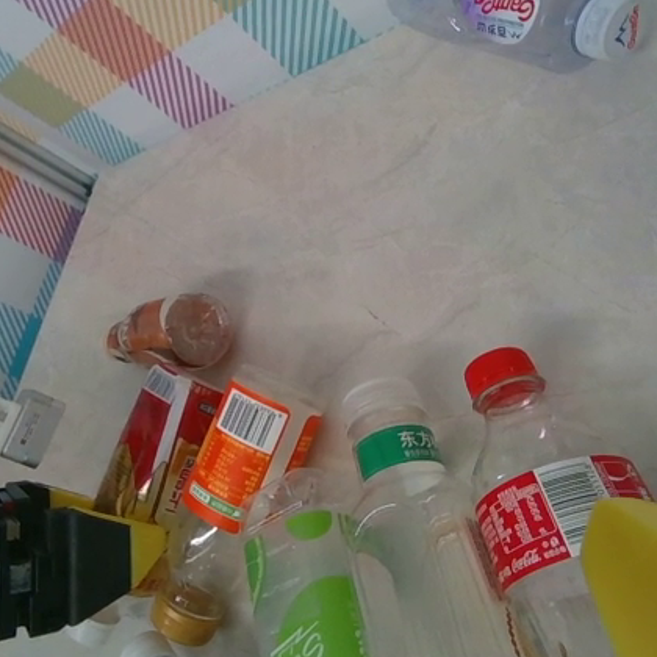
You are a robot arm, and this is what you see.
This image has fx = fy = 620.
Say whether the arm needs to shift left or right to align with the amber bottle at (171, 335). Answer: Left for the amber bottle at (171, 335).
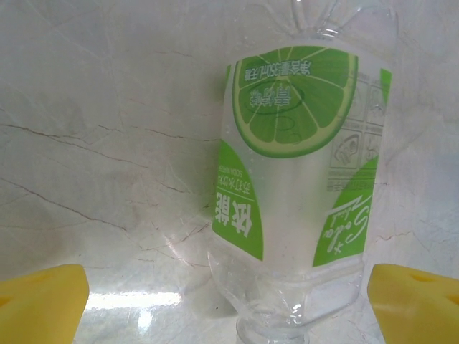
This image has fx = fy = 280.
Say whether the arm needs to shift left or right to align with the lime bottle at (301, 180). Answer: Right for the lime bottle at (301, 180).
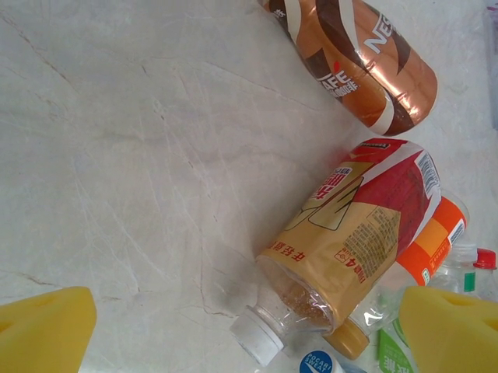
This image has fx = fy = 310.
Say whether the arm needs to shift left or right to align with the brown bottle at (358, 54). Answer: Right for the brown bottle at (358, 54).
